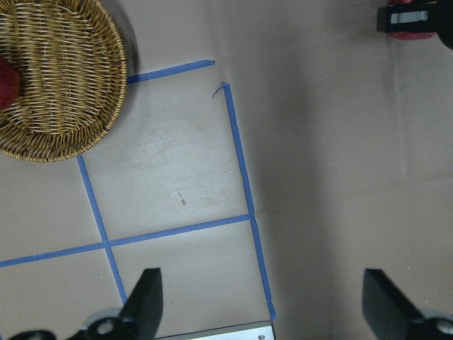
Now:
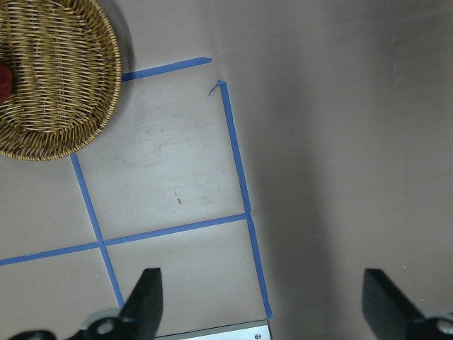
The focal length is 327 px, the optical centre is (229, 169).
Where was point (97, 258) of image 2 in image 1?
[102, 258]
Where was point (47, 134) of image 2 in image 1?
[53, 136]
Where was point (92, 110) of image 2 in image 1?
[98, 112]
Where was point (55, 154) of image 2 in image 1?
[62, 156]
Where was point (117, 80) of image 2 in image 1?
[123, 82]
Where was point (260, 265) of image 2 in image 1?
[264, 266]
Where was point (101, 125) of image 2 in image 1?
[107, 127]
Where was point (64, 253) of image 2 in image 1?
[70, 254]
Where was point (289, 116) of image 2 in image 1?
[292, 117]
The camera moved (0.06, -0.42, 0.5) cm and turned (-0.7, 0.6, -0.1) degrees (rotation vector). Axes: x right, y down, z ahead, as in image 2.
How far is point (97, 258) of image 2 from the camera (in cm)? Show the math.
Match in image 1: (102, 258)
Lens distortion: small
With the camera's turn undone = (102, 258) rotated by (0.7, -0.6, 0.1) degrees = (98, 254)
Parallax in y = 254 - 258 = -4 px, too small to triangulate
Depth: about 52.0 cm
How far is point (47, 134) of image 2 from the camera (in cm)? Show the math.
Match in image 1: (53, 136)
Lens distortion: small
With the camera's turn undone = (53, 136) rotated by (0.7, -0.6, 0.1) degrees = (48, 131)
Parallax in y = 131 - 134 = -3 px, too small to triangulate
Depth: about 46.5 cm
